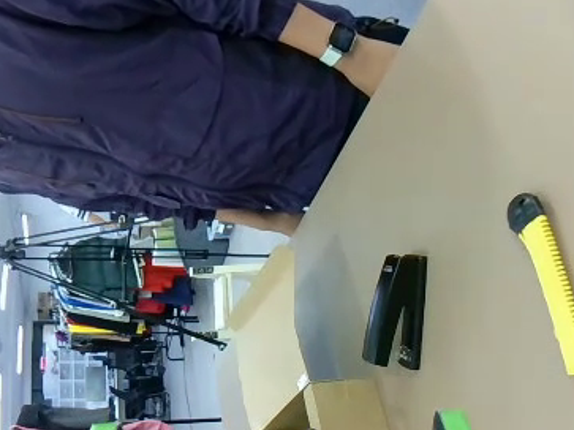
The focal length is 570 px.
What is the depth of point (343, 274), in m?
0.738
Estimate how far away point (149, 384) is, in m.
5.840
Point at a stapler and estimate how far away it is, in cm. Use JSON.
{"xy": [399, 312], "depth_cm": 55.8}
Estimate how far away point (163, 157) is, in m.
0.764
